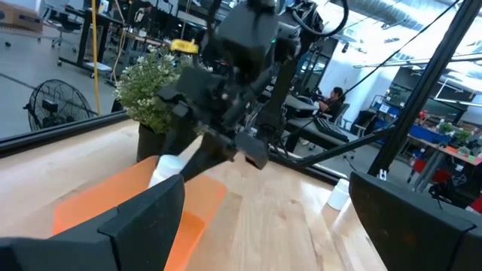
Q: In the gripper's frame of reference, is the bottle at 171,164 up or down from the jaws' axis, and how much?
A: Down: 8.6 cm
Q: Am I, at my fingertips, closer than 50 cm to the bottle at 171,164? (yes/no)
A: Yes
